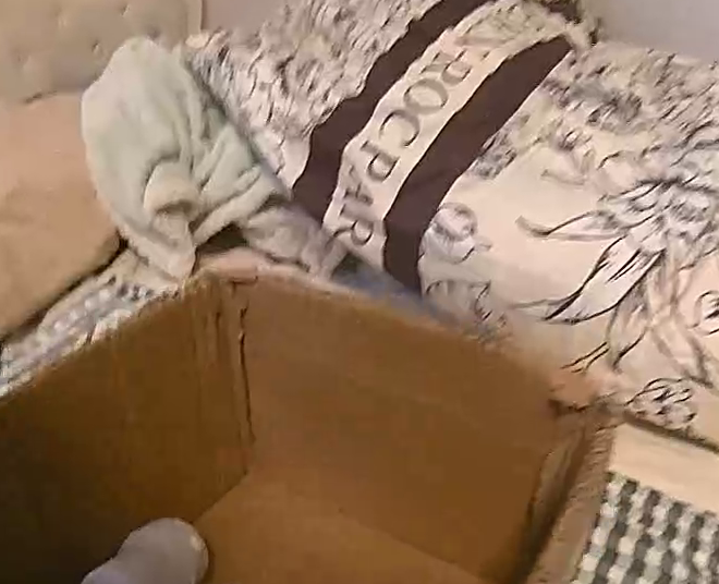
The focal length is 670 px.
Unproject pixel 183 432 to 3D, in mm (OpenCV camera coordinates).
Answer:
(-100, 76, 365)

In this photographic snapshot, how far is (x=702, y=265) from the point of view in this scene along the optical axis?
459 mm

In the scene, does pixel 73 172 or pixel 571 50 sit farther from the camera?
pixel 73 172

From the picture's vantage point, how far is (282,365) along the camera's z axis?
0.373 m

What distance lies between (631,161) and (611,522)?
0.905 feet

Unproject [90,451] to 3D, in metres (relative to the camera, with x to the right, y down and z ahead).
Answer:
(-0.134, 0.074, 0.308)

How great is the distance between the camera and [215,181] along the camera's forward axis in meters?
0.685

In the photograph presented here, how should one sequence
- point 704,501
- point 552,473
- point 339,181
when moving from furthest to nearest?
point 339,181, point 704,501, point 552,473

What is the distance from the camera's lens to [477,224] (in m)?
0.505

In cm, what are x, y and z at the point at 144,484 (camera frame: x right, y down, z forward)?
(-11.9, 10.1, 34.4)

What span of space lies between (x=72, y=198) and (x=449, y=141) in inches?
15.14

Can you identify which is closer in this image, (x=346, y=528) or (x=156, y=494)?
(x=156, y=494)

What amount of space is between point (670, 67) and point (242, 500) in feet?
2.296

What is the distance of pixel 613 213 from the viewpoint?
478 mm

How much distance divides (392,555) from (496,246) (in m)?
0.242

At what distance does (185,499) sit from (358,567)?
11.1 cm

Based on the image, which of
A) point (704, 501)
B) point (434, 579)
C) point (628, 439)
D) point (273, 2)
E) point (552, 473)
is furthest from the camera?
point (273, 2)

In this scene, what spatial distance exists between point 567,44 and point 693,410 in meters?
0.380

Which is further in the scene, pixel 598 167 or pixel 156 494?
pixel 598 167

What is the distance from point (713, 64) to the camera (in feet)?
2.293

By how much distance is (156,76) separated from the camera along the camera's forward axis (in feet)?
2.376

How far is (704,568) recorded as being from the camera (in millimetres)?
364

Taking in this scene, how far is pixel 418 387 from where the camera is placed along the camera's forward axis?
12.76 inches
